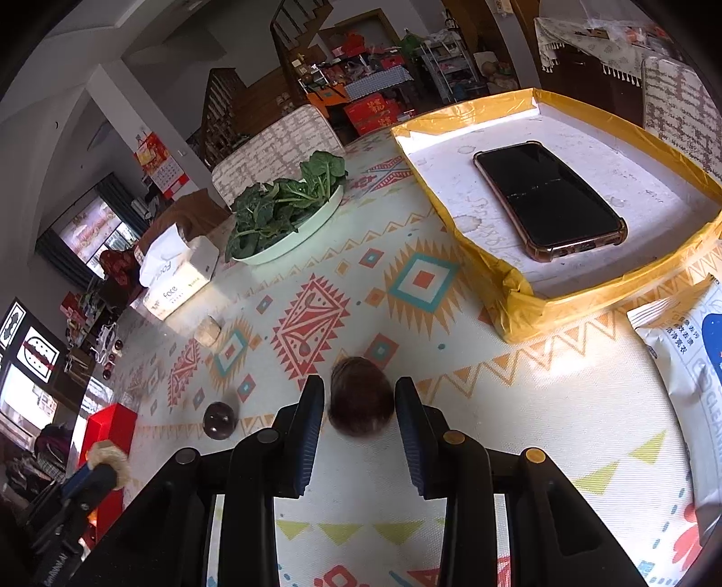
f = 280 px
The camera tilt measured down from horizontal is 40°.
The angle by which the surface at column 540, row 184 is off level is 1°.
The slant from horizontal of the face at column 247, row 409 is 0°.
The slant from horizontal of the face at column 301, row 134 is 75°.
